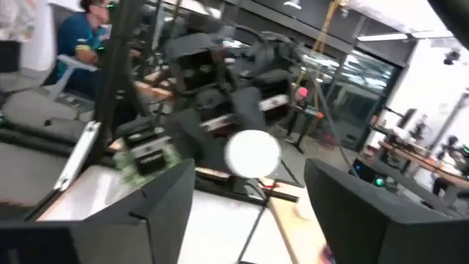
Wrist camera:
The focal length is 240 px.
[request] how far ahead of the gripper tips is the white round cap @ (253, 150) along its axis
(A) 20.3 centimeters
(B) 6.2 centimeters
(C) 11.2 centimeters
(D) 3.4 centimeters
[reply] B
